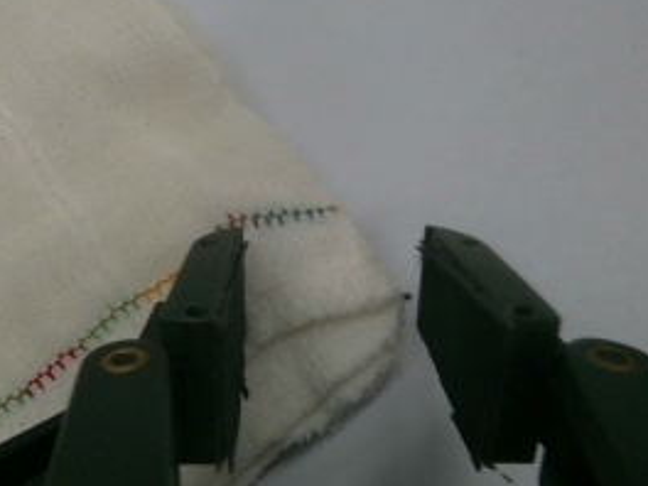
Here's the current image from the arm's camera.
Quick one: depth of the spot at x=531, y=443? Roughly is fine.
about 3 in
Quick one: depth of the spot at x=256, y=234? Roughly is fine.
about 4 in
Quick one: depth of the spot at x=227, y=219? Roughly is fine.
about 5 in
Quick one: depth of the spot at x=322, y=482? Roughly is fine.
about 4 in
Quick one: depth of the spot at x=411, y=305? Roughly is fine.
about 5 in
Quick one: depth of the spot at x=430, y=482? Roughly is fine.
about 4 in
